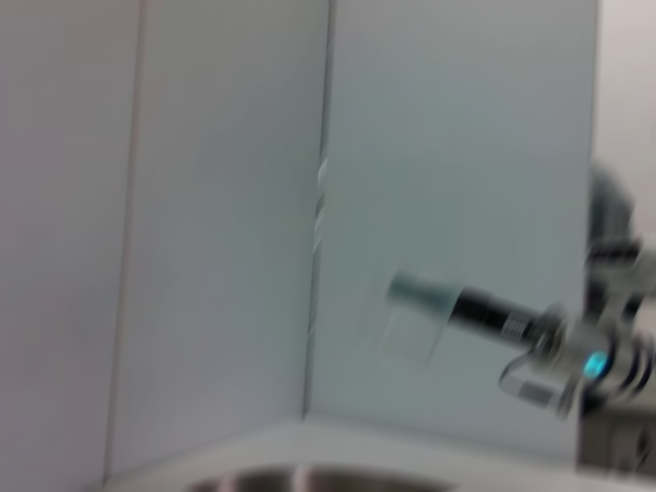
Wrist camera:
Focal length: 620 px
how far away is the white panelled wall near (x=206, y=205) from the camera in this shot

Looks like 773 mm.

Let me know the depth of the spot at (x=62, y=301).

About 590 mm.

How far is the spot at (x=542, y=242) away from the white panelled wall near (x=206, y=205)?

Looks like 457 mm.

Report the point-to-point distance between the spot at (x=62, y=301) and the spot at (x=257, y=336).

Around 334 mm.

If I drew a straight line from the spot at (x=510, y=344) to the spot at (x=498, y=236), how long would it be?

They're about 153 mm apart.

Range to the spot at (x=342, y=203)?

That's 1006 mm.

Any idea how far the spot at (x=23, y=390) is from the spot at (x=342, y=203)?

It's about 575 mm.

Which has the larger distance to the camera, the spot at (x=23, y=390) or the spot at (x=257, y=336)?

The spot at (x=257, y=336) is further.

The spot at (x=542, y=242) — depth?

It's about 863 mm away.

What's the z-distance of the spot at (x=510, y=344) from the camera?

I'd estimate 869 mm.

